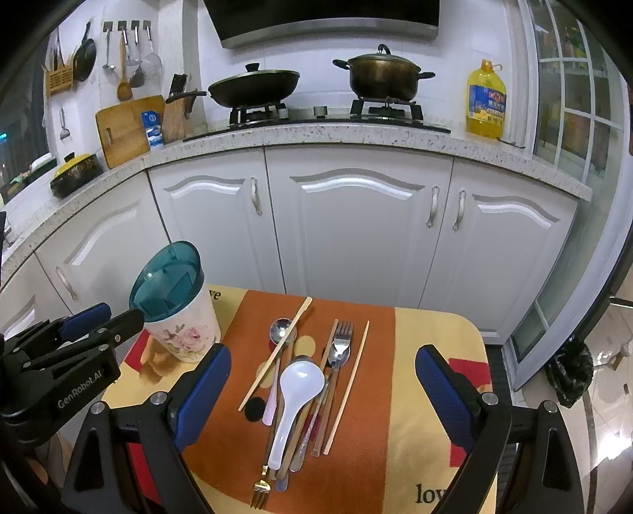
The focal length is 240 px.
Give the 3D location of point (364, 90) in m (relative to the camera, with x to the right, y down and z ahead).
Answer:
(0.139, -0.582, 0.567)

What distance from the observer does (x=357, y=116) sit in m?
0.631

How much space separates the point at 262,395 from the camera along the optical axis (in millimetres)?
287

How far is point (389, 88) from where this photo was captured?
0.525 metres

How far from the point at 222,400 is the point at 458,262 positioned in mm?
647

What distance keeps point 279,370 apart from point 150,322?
0.183 m

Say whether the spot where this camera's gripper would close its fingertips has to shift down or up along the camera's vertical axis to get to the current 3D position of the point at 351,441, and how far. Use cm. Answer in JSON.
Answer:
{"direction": "down", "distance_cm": 14.9}

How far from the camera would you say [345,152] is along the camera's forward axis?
488 millimetres

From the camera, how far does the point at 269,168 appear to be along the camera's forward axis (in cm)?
55.2

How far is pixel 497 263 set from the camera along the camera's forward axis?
22.41 inches

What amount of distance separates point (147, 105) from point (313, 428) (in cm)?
131.8

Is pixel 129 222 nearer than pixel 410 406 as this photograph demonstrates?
No

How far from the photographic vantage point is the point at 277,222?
0.656 metres

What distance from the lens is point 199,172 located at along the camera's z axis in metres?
0.588

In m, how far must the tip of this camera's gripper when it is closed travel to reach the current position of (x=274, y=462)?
0.186

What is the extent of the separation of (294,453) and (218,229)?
0.671 metres

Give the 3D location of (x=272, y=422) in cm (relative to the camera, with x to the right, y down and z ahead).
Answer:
(-5.7, 17.3, 25.9)

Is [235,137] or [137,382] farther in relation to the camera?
[235,137]

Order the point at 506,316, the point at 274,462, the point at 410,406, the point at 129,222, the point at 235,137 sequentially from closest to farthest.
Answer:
the point at 274,462
the point at 410,406
the point at 235,137
the point at 129,222
the point at 506,316

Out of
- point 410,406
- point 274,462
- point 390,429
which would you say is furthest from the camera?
point 410,406

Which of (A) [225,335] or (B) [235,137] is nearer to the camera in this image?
(A) [225,335]

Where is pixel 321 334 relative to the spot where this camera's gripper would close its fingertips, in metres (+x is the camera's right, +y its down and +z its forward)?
(0.002, 0.044, 0.231)

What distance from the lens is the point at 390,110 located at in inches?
23.68

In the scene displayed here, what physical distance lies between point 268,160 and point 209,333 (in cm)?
43.3

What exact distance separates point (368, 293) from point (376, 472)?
22.92 inches

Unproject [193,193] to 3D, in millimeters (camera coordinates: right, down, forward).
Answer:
(-383, -265, 640)

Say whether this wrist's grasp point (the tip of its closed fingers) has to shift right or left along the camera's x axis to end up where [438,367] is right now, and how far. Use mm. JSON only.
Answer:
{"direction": "right", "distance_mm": 48}
